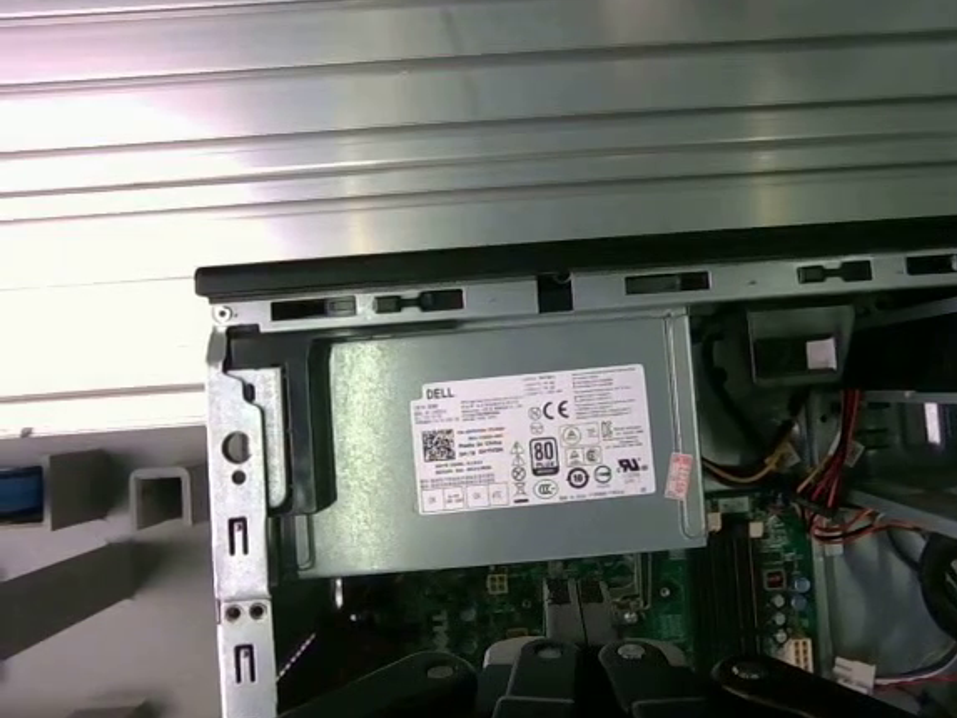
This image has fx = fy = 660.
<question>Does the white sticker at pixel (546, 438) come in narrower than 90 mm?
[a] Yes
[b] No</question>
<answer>a</answer>
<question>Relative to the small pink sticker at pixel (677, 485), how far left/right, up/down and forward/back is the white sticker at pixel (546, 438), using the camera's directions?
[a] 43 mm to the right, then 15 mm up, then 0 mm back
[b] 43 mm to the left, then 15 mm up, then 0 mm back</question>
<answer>b</answer>
